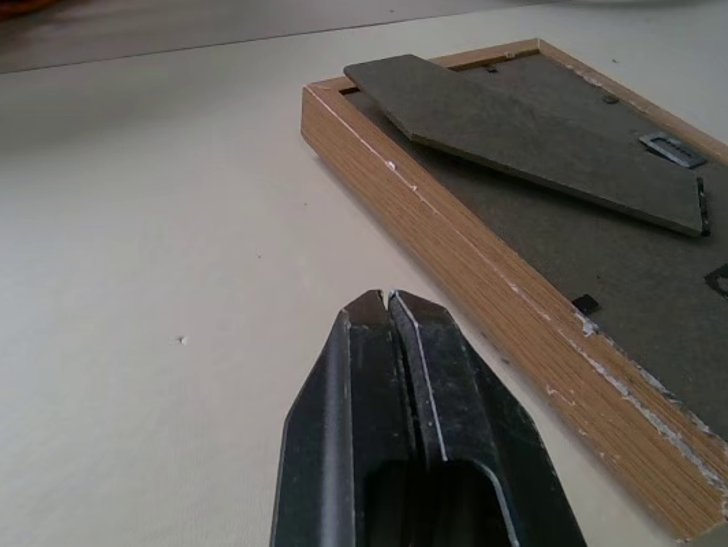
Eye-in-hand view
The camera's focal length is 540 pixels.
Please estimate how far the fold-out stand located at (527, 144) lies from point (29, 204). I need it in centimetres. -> Around 17 centimetres
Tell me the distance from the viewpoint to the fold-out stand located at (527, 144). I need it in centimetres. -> Around 18 centimetres
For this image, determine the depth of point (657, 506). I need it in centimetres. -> Around 12 centimetres
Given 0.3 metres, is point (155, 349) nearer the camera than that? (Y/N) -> Y
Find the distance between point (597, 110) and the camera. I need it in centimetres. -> Around 23 centimetres
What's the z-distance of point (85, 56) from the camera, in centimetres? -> Around 24 centimetres
